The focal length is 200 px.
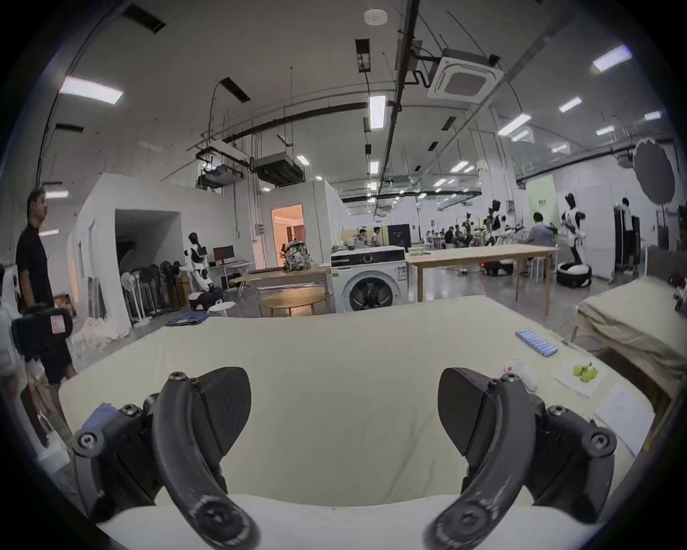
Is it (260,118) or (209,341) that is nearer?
(209,341)

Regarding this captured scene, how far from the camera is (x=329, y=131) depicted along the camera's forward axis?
6.427 metres

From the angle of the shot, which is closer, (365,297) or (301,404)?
(301,404)

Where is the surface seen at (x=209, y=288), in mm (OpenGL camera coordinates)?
(-2668, -258, -3506)

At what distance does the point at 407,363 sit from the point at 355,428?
0.279 meters

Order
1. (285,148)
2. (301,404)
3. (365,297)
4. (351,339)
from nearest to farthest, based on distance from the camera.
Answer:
(301,404) < (351,339) < (365,297) < (285,148)

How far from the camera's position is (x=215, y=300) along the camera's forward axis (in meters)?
3.518

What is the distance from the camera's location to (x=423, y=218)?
310.32 inches

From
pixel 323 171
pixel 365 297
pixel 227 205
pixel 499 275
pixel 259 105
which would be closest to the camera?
pixel 365 297

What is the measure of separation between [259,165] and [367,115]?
4048 millimetres

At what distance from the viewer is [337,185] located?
873.0 cm

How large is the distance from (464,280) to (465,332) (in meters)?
3.565

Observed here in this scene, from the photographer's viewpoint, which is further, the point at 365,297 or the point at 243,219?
the point at 243,219

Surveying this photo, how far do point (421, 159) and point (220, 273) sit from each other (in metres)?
9.221

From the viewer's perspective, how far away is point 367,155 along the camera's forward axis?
8.150 meters

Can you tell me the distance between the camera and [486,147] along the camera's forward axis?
462.1cm

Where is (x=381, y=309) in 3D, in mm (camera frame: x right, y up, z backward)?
(209, -188, -1081)

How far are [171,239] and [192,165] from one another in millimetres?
2602

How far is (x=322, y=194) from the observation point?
20.899ft

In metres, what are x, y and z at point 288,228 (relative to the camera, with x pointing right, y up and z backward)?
(-1.971, 1.669, -7.078)

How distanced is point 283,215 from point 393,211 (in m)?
4.511

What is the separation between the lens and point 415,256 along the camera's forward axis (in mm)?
1742

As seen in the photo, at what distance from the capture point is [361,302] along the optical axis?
1671mm
